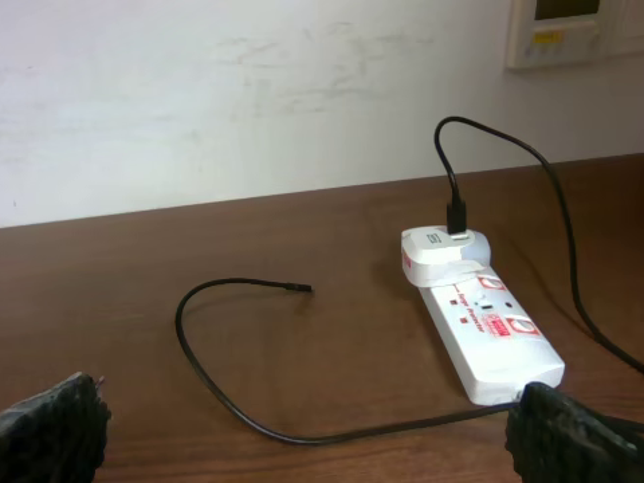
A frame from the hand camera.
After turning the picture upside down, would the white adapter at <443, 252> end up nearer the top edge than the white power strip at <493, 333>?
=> no
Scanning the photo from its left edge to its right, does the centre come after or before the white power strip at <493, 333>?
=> before
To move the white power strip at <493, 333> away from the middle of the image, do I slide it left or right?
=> right
